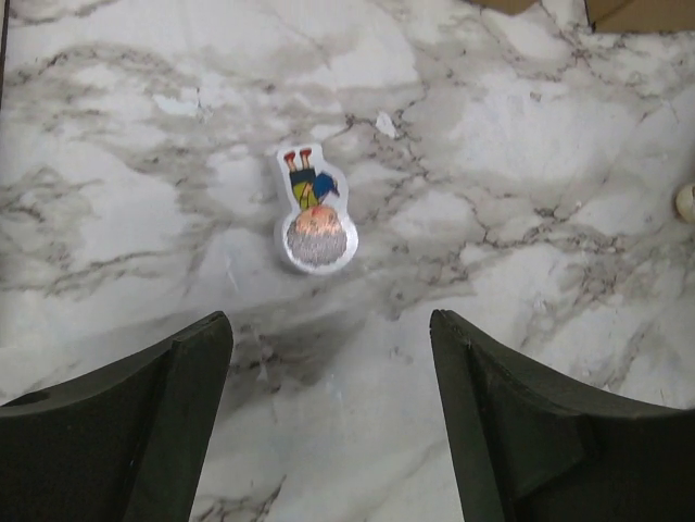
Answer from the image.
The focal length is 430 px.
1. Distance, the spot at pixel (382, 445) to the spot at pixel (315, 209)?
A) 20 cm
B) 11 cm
B
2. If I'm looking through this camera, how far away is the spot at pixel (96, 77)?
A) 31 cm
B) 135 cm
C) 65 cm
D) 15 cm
D
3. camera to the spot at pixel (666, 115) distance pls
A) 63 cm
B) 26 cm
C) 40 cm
B
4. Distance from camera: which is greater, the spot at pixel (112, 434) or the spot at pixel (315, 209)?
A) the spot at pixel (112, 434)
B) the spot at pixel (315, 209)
B
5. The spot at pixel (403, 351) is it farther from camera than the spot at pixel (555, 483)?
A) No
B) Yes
B
